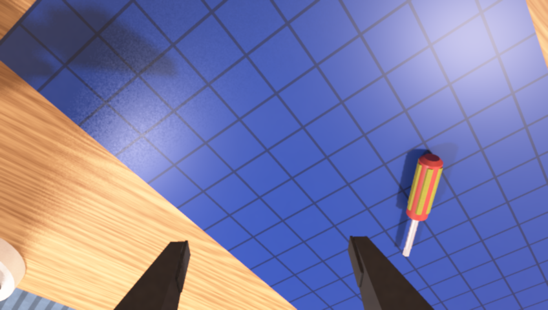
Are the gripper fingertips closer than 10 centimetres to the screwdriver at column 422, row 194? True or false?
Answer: false
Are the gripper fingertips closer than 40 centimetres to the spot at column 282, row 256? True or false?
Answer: true
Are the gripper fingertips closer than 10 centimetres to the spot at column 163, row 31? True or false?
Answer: false
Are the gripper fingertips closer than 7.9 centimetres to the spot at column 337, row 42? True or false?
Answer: false
